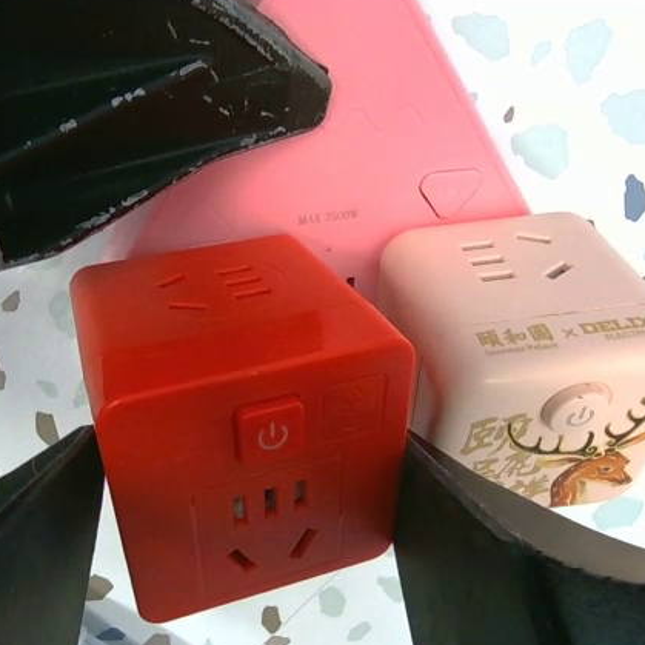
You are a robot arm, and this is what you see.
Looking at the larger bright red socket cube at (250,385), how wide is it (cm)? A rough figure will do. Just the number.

6

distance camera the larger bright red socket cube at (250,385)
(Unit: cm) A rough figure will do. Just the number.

10

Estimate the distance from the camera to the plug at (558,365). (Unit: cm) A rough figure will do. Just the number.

12

